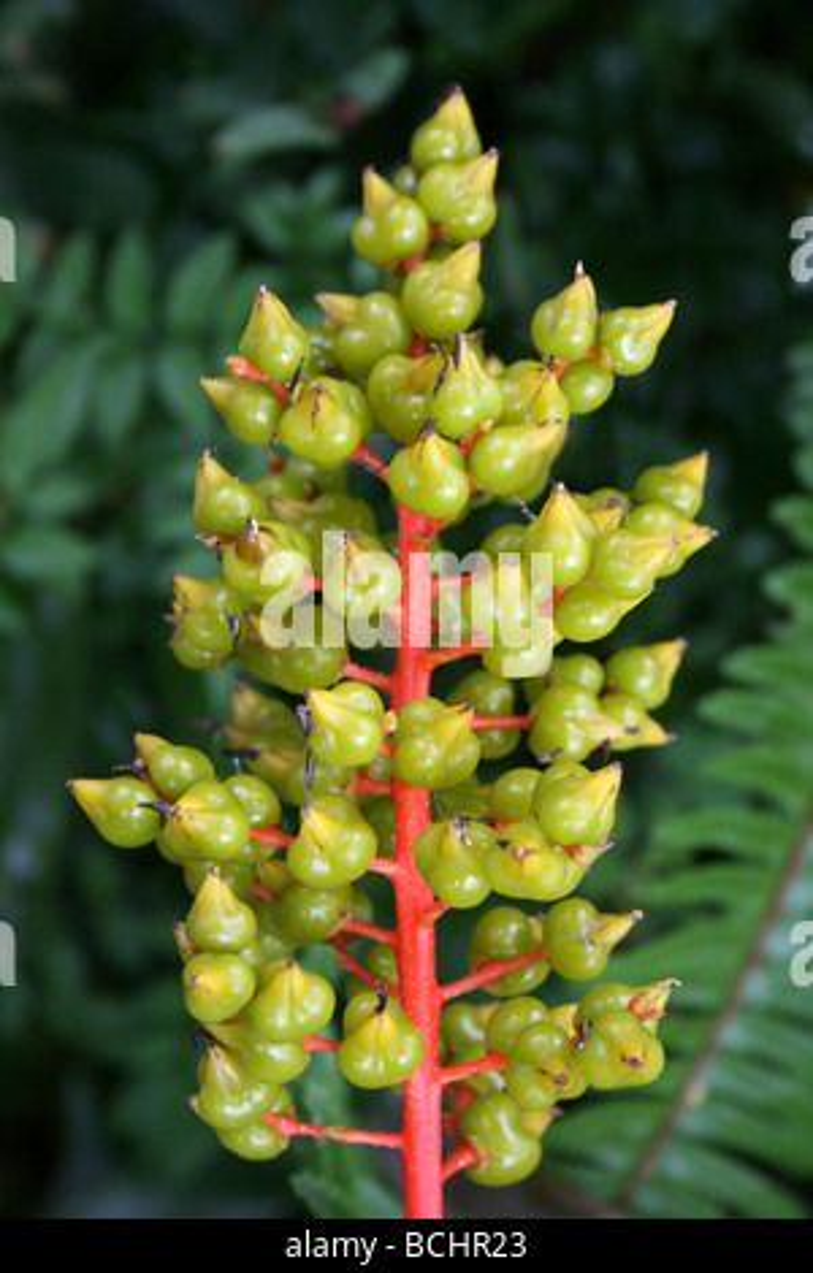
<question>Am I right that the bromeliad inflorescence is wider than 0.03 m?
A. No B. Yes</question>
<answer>B</answer>
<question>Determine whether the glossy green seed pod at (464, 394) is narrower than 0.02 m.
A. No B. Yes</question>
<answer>B</answer>
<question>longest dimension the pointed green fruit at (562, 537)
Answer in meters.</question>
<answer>0.013 m.</answer>
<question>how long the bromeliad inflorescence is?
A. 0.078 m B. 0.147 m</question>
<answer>B</answer>
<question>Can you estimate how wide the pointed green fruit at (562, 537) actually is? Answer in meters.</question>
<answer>0.009 m.</answer>
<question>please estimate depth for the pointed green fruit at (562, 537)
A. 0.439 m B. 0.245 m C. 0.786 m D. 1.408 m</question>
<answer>B</answer>
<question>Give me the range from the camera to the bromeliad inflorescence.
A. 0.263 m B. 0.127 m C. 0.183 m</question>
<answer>A</answer>
